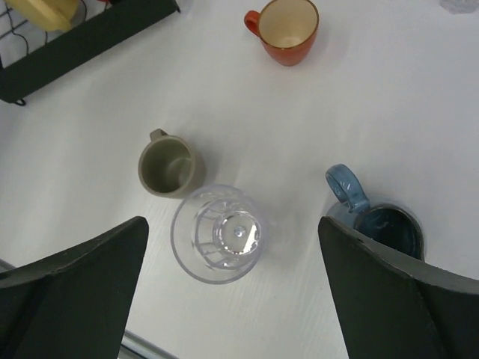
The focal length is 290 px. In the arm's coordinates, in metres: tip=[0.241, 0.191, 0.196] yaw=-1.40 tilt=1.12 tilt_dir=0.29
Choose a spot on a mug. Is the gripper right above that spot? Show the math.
Mug: at (172, 171)
Where the gripper would land: (273, 238)
Error right in the image ≈ -0.118 m
Error up in the image ≈ 0.079 m
Image right, in the arm's axes = (cos(yaw), sin(yaw)) = (cos(-1.40), sin(-1.40)) = (0.170, -0.985)
Image up, in the arm's axes = (-sin(yaw), cos(yaw)) = (0.985, 0.170)
Move = error right × image right + error up × image up = -0.118 × (0.170, -0.985) + 0.079 × (0.985, 0.170) = (0.058, 0.130) m
Goal = tip + move = (0.241, 0.191) + (0.058, 0.130) = (0.299, 0.321) m
Distance to move = √(0.058² + 0.130²) = 0.142 m
Lined up (within 0.02 m)? 0.142 ≥ 0.02, so no
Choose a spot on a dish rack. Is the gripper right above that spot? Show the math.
Dish rack: at (35, 56)
Where the gripper would land: (273, 238)
Error right in the image ≈ -0.282 m
Error up in the image ≈ 0.221 m
Image right, in the arm's axes = (cos(yaw), sin(yaw)) = (cos(-1.40), sin(-1.40)) = (0.170, -0.985)
Image up, in the arm's axes = (-sin(yaw), cos(yaw)) = (0.985, 0.170)
Move = error right × image right + error up × image up = -0.282 × (0.170, -0.985) + 0.221 × (0.985, 0.170) = (0.170, 0.315) m
Goal = tip + move = (0.241, 0.191) + (0.170, 0.315) = (0.411, 0.506) m
Distance to move = √(0.170² + 0.315²) = 0.358 m
Lined up (within 0.02 m)? 0.358 ≥ 0.02, so no
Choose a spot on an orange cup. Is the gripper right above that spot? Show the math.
Orange cup: at (287, 25)
Where the gripper would land: (273, 238)
Error right in the image ≈ 0.027 m
Error up in the image ≈ 0.239 m
Image right, in the arm's axes = (cos(yaw), sin(yaw)) = (cos(-1.40), sin(-1.40)) = (0.170, -0.985)
Image up, in the arm's axes = (-sin(yaw), cos(yaw)) = (0.985, 0.170)
Move = error right × image right + error up × image up = 0.027 × (0.170, -0.985) + 0.239 × (0.985, 0.170) = (0.240, 0.014) m
Goal = tip + move = (0.241, 0.191) + (0.240, 0.014) = (0.481, 0.205) m
Distance to move = √(0.240² + 0.014²) = 0.240 m
Lined up (within 0.02 m)? 0.240 ≥ 0.02, so no
